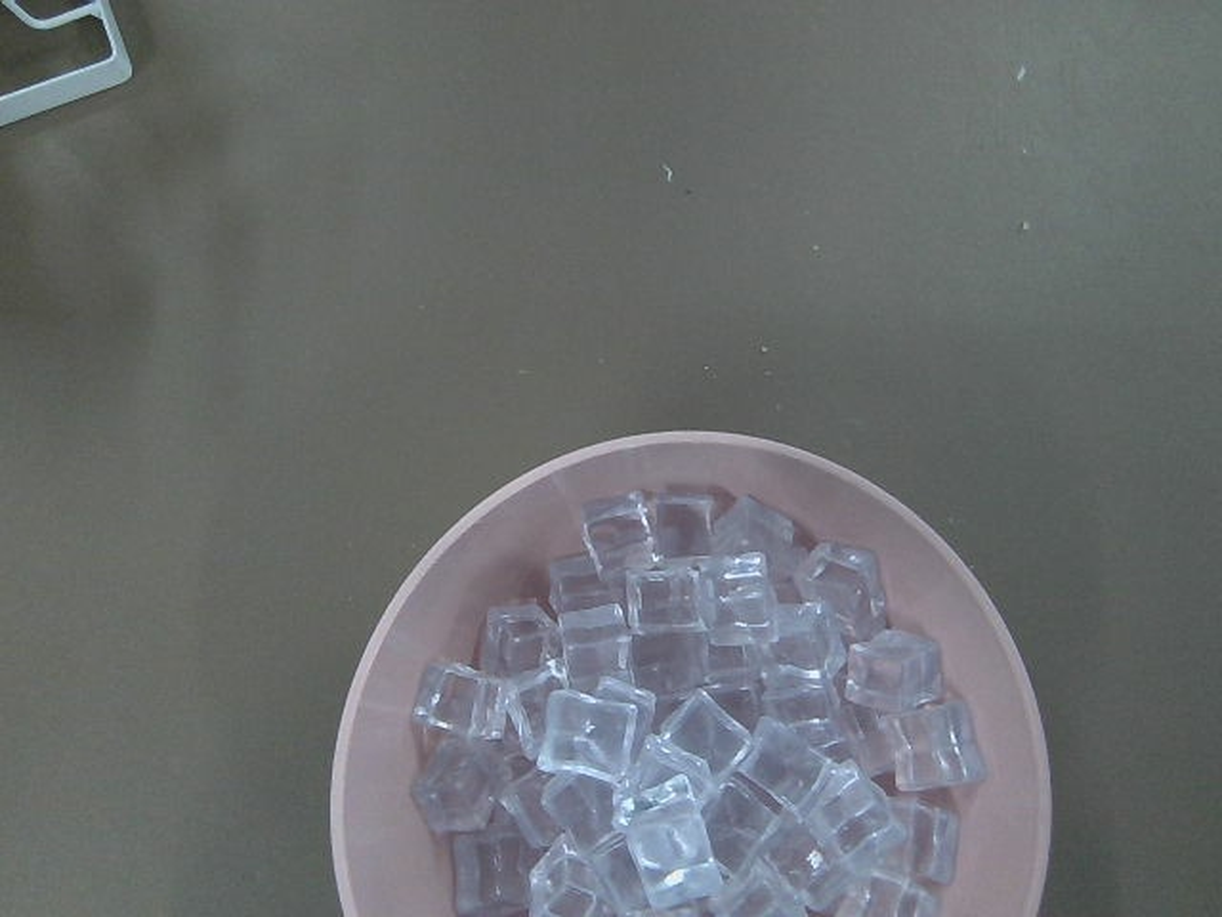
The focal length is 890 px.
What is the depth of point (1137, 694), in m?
0.354
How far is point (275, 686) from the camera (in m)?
0.334
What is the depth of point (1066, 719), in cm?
35.1
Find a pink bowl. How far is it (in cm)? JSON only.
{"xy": [392, 870], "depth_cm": 25.8}
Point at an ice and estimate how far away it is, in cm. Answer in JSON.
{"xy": [892, 667], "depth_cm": 28.7}
